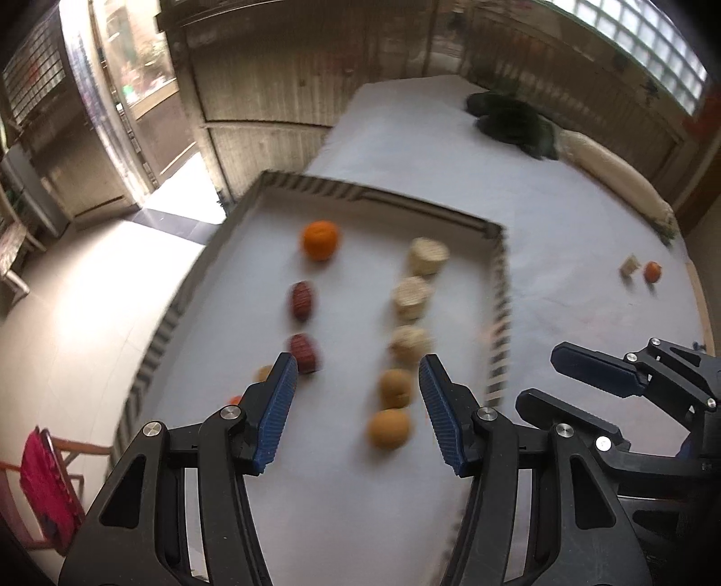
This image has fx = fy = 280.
Input: whats closer to the camera point x=346, y=404 or point x=207, y=297
Output: point x=346, y=404
Input: whats closer to the camera point x=305, y=65 or point x=212, y=123
Output: point x=305, y=65
Input: whats closer to the camera point x=253, y=67 or point x=486, y=273
Output: point x=486, y=273
Input: Let me know whether point x=310, y=241 is farther from the camera than 5 in.
Output: yep
